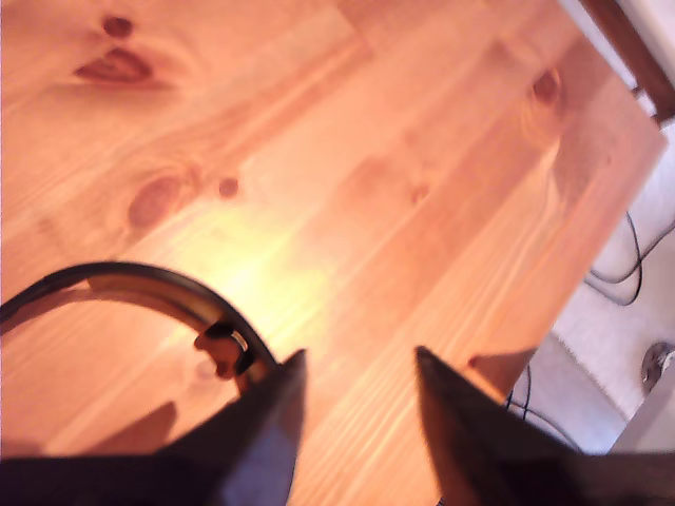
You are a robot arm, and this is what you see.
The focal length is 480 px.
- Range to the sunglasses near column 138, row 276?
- The sunglasses near column 138, row 276 is at a depth of 0.231 m.
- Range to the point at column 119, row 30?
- The point at column 119, row 30 is at a depth of 0.269 m.
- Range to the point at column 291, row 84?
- The point at column 291, row 84 is at a depth of 0.302 m.
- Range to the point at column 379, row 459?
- The point at column 379, row 459 is at a depth of 0.271 m.
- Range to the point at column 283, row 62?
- The point at column 283, row 62 is at a depth of 0.304 m.
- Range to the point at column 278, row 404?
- The point at column 278, row 404 is at a depth of 0.101 m.
